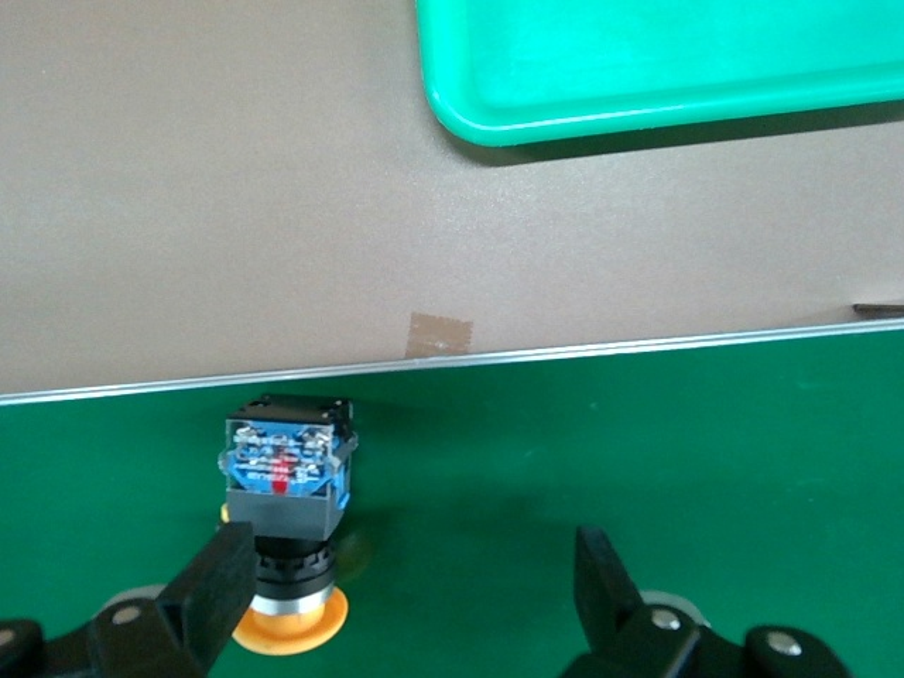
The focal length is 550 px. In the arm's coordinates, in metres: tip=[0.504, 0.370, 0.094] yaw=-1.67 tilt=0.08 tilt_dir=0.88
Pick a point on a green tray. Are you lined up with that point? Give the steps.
Green tray: pixel (519, 71)
Going straight down, the gripper lands at: (430, 504)
Gap right in the image ≈ 0.036 m
Gap up in the image ≈ 0.174 m
Image right, in the arm's axes = (cos(yaw), sin(yaw)) = (cos(-1.67), sin(-1.67)) = (-0.099, -0.995)
Image up, in the arm's axes = (-sin(yaw), cos(yaw)) = (0.995, -0.099)
Move = gap right × image right + gap up × image up = 0.036 × (-0.099, -0.995) + 0.174 × (0.995, -0.099) = (0.170, -0.053) m
Goal = tip + move = (0.504, 0.370) + (0.170, -0.053) = (0.674, 0.317) m
Distance to move = √(0.170² + (-0.053)²) = 0.178 m
Lined up (within 0.02 m)? 0.178 ≥ 0.02, so no
